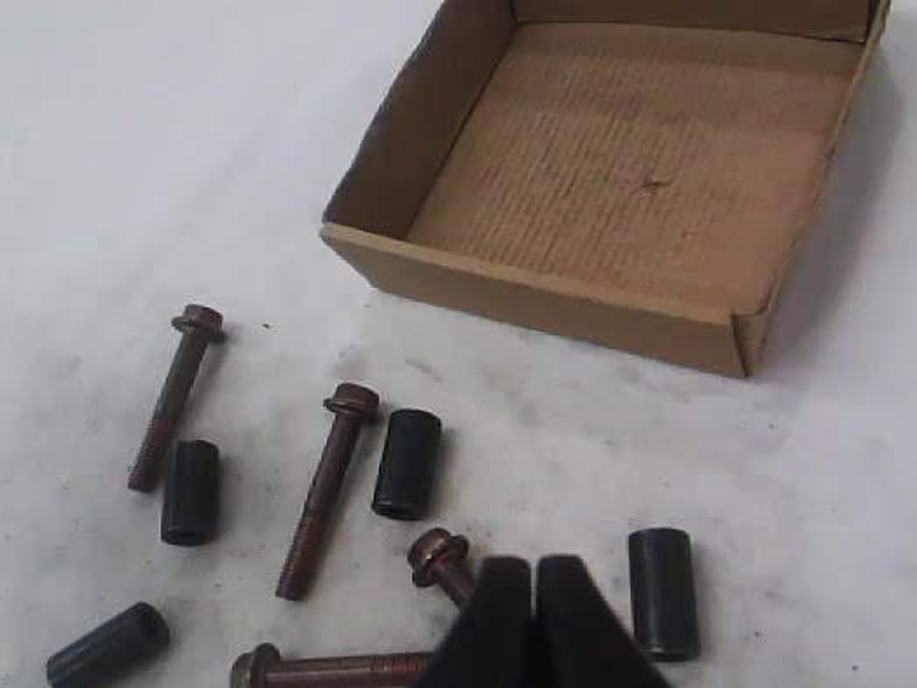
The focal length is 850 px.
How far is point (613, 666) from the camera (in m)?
0.086
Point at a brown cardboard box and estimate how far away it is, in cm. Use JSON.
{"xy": [591, 170], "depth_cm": 32.7}
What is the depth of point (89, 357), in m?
0.362
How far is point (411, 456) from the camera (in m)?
0.277
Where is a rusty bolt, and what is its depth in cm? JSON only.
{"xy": [199, 323], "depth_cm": 33.3}
